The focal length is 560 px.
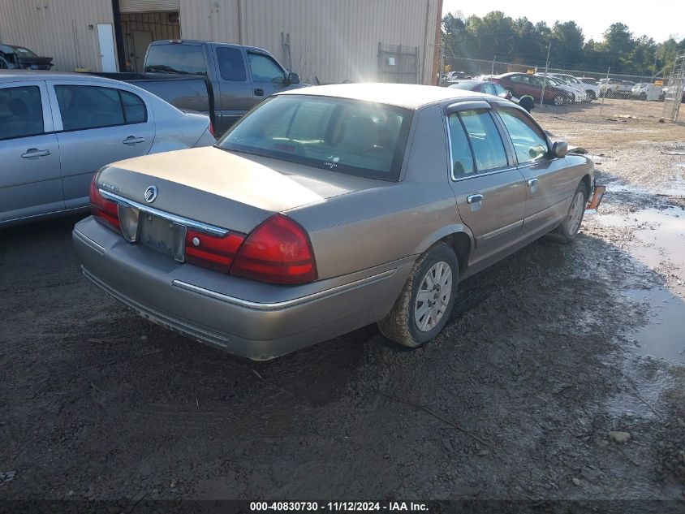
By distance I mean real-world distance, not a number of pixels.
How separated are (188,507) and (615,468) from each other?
197cm

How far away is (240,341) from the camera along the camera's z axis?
2668mm

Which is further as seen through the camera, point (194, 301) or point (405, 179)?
point (405, 179)

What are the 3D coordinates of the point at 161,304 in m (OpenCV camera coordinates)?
(-0.92, 0.24, 2.87)

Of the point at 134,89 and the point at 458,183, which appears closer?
the point at 458,183

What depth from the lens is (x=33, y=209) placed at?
497cm

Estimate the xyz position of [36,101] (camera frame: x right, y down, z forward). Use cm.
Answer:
(-269, -137, 496)

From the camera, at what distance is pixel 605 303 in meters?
4.64

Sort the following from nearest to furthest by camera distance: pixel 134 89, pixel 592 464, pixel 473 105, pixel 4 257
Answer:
pixel 592 464 < pixel 473 105 < pixel 4 257 < pixel 134 89

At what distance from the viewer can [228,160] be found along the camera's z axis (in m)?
3.55

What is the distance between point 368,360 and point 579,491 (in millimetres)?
1397

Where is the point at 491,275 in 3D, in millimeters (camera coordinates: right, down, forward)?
(1344, 169, 5093)

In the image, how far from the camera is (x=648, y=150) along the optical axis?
46.6ft

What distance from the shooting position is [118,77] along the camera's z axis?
24.8 feet

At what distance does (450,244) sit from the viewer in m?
3.80

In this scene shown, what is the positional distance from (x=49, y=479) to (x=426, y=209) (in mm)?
2328

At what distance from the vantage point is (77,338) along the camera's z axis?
359 centimetres

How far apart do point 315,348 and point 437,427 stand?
3.35 feet

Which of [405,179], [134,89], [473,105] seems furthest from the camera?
[134,89]

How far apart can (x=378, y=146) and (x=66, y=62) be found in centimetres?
1882

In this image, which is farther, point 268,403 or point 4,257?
point 4,257

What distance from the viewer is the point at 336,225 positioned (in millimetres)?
2803

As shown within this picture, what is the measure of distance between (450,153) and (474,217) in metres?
0.46
